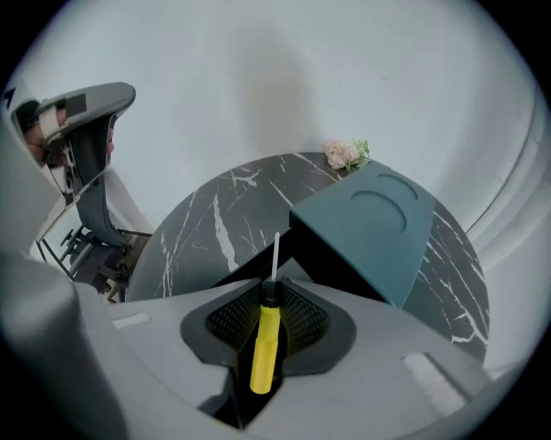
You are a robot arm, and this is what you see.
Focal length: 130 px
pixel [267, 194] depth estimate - 27.9 cm.
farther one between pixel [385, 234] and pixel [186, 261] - Pixel [186, 261].
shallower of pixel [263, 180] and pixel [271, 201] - Pixel [271, 201].
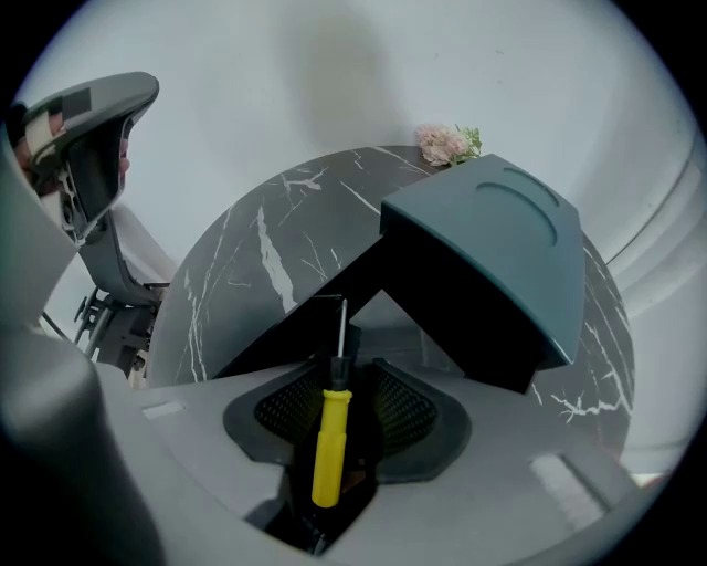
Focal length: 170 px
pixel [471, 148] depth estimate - 23.6 cm.
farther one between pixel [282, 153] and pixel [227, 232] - Pixel [282, 153].
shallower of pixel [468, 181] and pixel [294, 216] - Pixel [468, 181].
